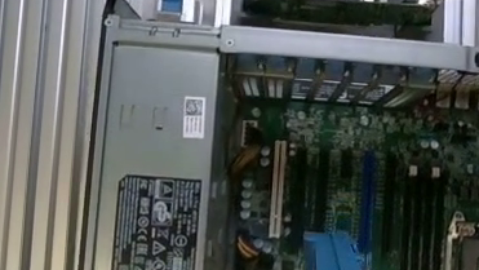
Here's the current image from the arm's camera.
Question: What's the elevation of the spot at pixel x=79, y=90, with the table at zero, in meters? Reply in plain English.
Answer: It's 0.000 metres up.

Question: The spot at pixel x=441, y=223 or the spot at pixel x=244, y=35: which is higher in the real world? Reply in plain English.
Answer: It's the spot at pixel x=244, y=35.

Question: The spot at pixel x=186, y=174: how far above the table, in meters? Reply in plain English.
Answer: It's 0.167 metres up.

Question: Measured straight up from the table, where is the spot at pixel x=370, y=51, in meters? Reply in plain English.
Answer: It's 0.172 metres up.

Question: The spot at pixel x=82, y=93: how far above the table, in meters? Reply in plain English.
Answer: It's 0.000 metres up.

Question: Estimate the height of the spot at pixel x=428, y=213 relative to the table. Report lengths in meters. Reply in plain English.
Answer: It's 0.022 metres up.

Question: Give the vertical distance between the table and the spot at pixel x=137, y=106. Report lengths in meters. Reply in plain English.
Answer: Its height is 0.168 metres.

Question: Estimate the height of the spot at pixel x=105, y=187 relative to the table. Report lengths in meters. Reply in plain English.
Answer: Its height is 0.167 metres.

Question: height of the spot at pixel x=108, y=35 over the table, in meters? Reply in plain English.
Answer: It's 0.171 metres up.

